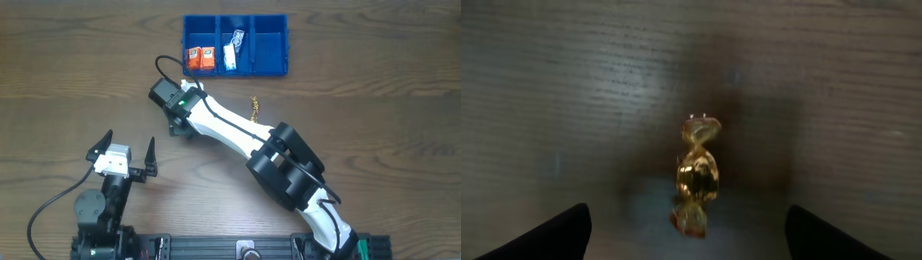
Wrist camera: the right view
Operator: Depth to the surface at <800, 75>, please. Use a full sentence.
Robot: Along the camera's viewing axis, the surface at <800, 75> is 0.110 m out.
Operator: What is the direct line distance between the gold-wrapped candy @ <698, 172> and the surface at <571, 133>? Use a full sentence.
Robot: The gold-wrapped candy @ <698, 172> and the surface at <571, 133> are 0.067 m apart.
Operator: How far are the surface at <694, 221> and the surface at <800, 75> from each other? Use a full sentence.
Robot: The distance of the surface at <694, 221> from the surface at <800, 75> is about 0.084 m.
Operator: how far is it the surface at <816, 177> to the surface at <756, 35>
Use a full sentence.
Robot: The 3D distance between the surface at <816, 177> and the surface at <756, 35> comes to 0.076 m.
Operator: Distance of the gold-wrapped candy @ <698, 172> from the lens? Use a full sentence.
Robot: From where the picture was taken, the gold-wrapped candy @ <698, 172> is about 0.105 m away.
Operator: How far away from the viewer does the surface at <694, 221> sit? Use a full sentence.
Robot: The range from the camera to the surface at <694, 221> is 0.110 m.
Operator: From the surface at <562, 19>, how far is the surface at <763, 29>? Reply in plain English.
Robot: Straight-line distance, the surface at <562, 19> to the surface at <763, 29>: 0.093 m.
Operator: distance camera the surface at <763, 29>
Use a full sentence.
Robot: The distance from the camera to the surface at <763, 29> is 0.107 m.
